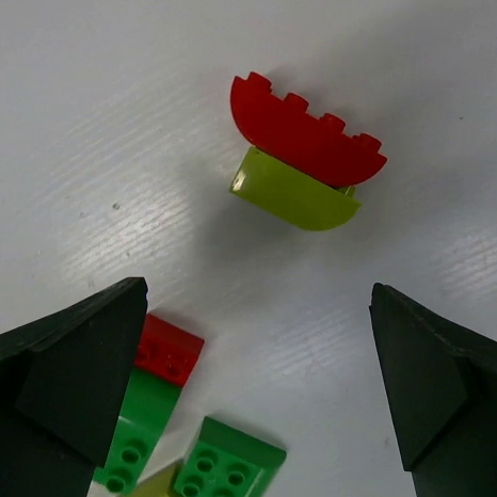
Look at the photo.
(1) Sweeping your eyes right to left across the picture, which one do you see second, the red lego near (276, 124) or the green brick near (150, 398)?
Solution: The green brick
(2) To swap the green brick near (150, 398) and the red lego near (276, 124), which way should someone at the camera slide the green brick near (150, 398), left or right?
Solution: Right
